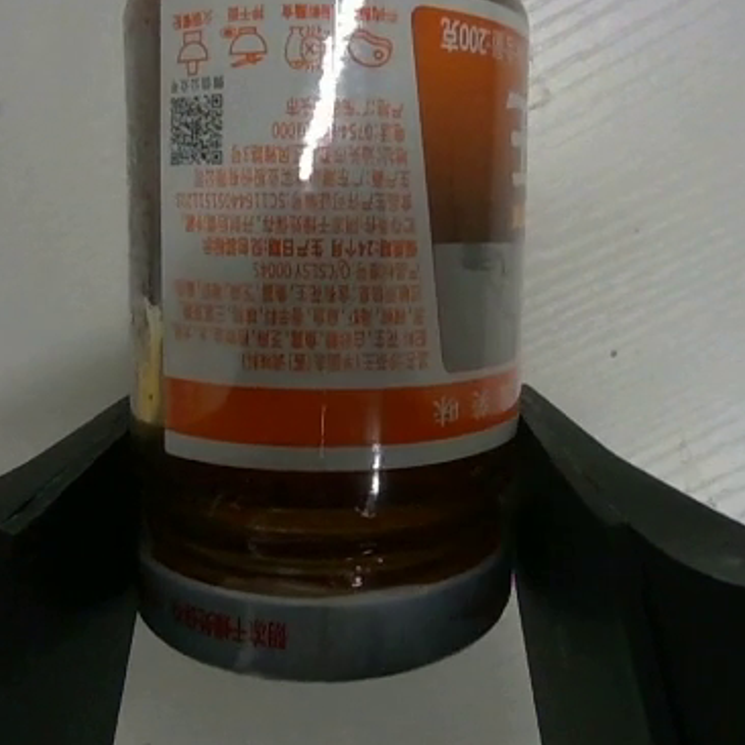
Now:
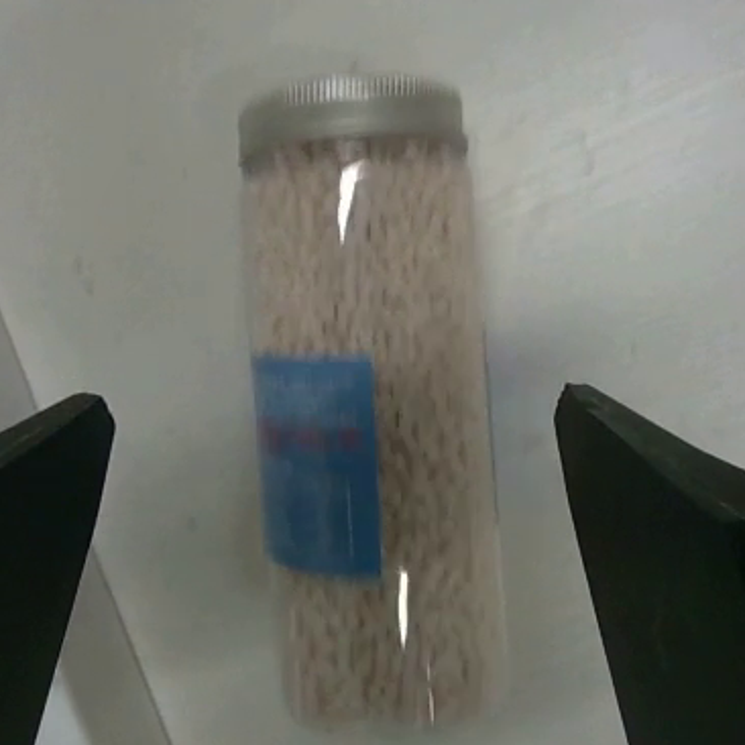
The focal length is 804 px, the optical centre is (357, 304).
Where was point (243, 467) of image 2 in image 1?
hidden
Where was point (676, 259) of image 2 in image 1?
[667, 224]
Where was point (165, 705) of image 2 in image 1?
out of view
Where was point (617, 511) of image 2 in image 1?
on the gripper
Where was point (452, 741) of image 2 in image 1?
out of view
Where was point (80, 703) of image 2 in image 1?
out of view
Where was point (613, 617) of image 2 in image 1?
on the gripper
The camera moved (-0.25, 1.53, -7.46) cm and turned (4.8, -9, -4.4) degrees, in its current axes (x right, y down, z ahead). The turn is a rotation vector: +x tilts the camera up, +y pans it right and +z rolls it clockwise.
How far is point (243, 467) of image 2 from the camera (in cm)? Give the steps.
Match in image 1: hidden, so can't triangulate
Depth ≈ 24.1 cm
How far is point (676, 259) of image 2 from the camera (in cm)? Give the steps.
Match in image 1: (667, 224)
Lens distortion: small
With the camera's turn undone = (667, 224) rotated by (-4.8, 9, 4.4) degrees = (824, 319)
Parallax in x = 824 - 676 = 148 px
Pixels from centre = 824 - 357 = 467 px
Depth = (focal length × move right - pixels from centre × move ahead) / parallax = (804 × (-0.25) - 467 × (-7.46)) / 148 = (-201 - (-3483.82)) / 148 = 3282.82 / 148 = 22.2 cm
